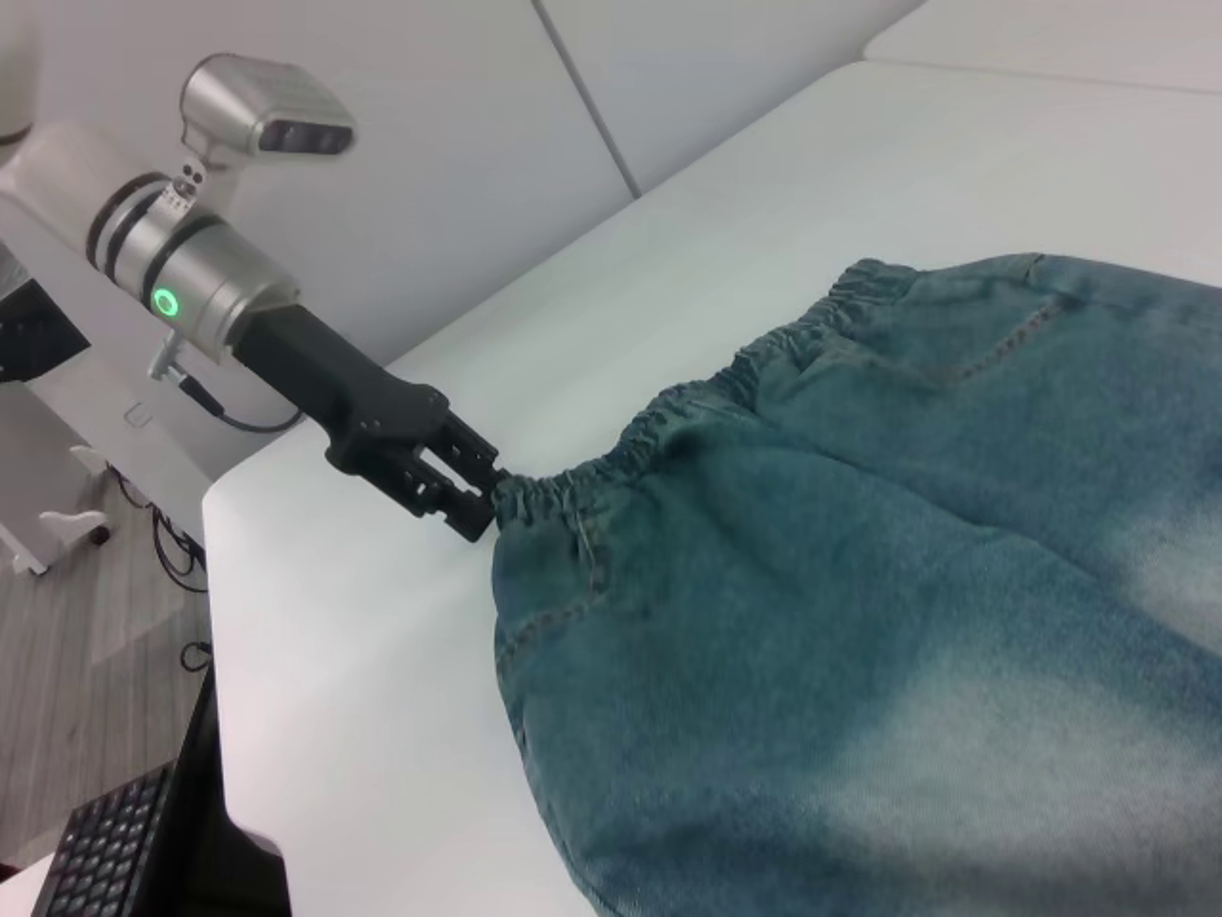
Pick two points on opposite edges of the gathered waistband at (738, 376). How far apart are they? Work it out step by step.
Real size ≈ 24.1 cm
Endpoints: (501, 524), (912, 269)
Apparent size = √((912 − 501)² + (524 − 269)²) = 484 px
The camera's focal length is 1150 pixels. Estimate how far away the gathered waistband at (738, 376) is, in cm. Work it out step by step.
Distance = focal length × real size / apparent size = 1150 × 24.1 / 484 = 57.3 cm
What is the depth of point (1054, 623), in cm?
36.5
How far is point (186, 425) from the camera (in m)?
0.878
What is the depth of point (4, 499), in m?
3.167
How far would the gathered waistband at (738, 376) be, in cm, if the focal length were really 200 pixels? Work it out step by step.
Distance = focal length × real size / apparent size = 200 × 24.1 / 484 = 10.0 cm
